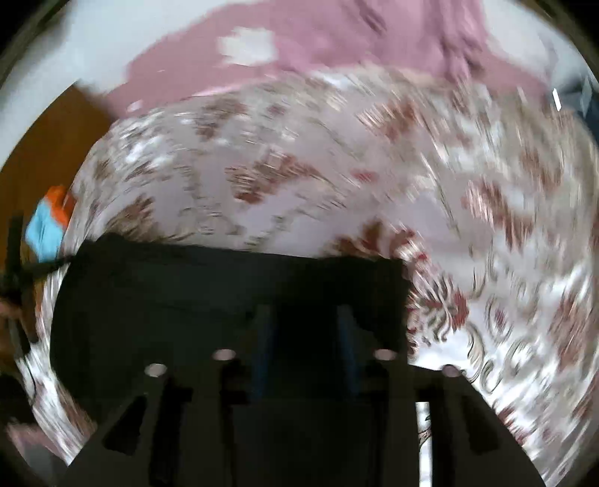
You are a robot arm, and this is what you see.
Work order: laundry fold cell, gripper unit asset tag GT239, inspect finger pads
[request] Can you estimate how far the flowered bedspread at pixel [486, 225] is from the black garment at pixel [187, 292]? Answer in centimeters.
[reply] Roughly 39.8 centimetres.
[request] nearer the camera? the point at [334, 131] or the flowered bedspread at pixel [486, 225]
[reply] Should be the flowered bedspread at pixel [486, 225].
[request] Guess how far the black garment at pixel [187, 292] is from the lens. Answer in centimeters.
[reply] Roughly 20.7 centimetres.
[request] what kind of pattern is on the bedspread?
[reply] reddish-brown floral with scrolls
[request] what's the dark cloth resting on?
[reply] the bed cover
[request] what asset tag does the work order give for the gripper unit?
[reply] The gripper unit's asset tag is GT239.
[request] Report the depth value at the point at [404, 82]. Answer in centimeters.
[reply] Around 46.7 centimetres.
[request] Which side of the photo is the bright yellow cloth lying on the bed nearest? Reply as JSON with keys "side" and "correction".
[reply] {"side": "left", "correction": "the cloth is black, not bright yellow"}
